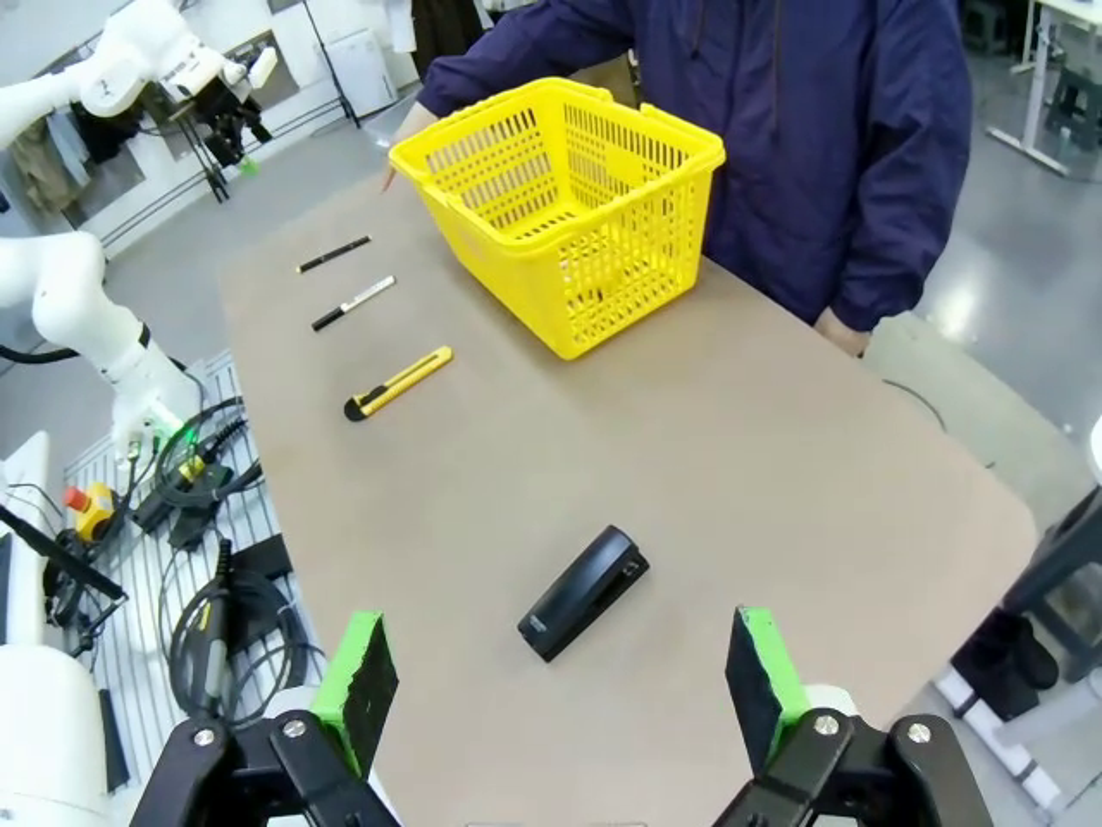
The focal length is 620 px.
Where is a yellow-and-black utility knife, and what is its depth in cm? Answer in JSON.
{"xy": [398, 385], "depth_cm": 70.9}
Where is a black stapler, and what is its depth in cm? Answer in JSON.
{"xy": [584, 591], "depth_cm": 46.8}
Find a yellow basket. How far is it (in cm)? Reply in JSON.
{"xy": [569, 197], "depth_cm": 85.9}
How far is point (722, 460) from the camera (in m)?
0.565
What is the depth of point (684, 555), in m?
0.517
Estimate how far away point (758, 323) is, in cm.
65.9
